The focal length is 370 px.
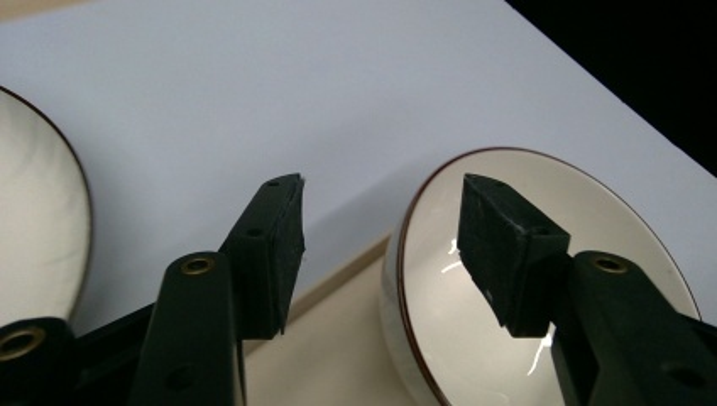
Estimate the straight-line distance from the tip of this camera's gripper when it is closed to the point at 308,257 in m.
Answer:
0.08

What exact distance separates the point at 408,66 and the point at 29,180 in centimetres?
22.4

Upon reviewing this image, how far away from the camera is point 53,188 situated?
0.540ft

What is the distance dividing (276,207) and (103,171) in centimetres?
13.7

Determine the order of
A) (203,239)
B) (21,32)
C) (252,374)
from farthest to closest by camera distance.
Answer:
(21,32) → (203,239) → (252,374)

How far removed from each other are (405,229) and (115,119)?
0.16 meters

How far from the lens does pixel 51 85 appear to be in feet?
0.62

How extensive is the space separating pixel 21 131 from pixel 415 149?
19.2cm

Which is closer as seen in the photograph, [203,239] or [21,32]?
[203,239]

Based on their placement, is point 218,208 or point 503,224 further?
point 218,208

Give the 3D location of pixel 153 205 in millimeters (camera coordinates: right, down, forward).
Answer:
(-97, 1, 173)

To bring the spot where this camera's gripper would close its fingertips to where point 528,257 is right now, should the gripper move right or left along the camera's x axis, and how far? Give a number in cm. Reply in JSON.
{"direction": "right", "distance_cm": 2.5}

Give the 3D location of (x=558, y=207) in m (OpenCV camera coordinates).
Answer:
(0.092, 0.002, 0.167)

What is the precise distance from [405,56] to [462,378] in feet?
0.69

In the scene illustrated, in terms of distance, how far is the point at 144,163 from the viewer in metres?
0.18

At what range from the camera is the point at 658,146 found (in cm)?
28.5

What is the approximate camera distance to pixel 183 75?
211 mm

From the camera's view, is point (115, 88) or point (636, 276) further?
point (115, 88)

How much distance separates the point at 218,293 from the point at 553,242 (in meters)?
0.07

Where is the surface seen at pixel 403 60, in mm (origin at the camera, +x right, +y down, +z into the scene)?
(32, -102, 261)

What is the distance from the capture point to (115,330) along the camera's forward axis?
0.06 metres

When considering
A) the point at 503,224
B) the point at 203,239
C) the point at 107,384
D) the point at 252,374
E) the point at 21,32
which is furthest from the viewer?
the point at 21,32

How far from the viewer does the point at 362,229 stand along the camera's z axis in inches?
7.59

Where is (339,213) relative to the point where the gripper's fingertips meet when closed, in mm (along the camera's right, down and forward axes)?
(-20, 4, 82)

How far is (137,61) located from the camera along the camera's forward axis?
0.679 feet

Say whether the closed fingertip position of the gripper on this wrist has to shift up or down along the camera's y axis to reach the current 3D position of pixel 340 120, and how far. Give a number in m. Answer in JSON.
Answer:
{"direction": "up", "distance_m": 0.052}

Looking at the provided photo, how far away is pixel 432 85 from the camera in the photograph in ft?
0.84
